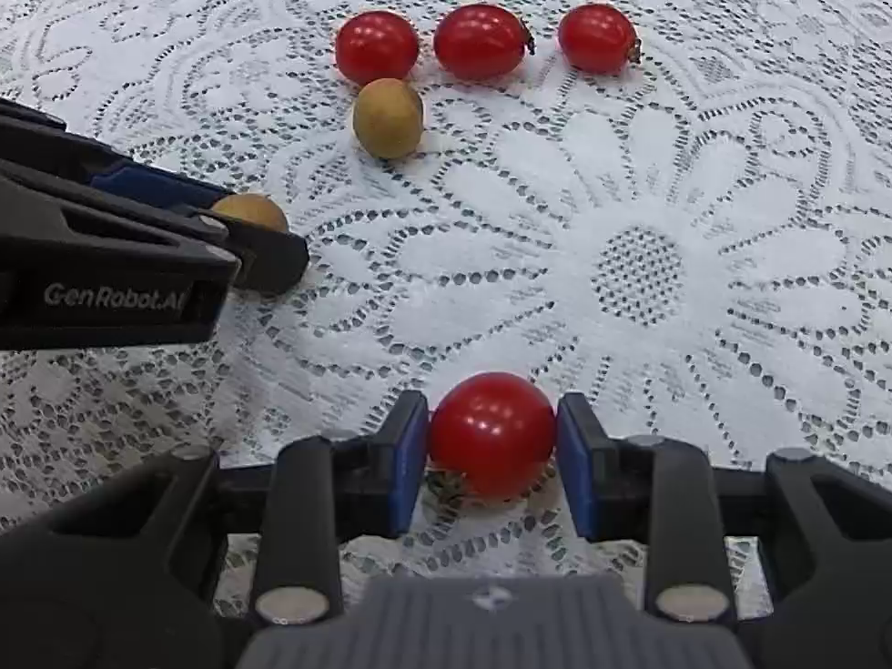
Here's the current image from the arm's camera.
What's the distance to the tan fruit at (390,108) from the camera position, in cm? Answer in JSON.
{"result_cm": 22.2}
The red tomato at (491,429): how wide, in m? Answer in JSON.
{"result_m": 0.026}
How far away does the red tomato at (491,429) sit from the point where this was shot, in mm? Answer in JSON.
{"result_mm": 140}
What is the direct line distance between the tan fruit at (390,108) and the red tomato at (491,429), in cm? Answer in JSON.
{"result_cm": 12.2}
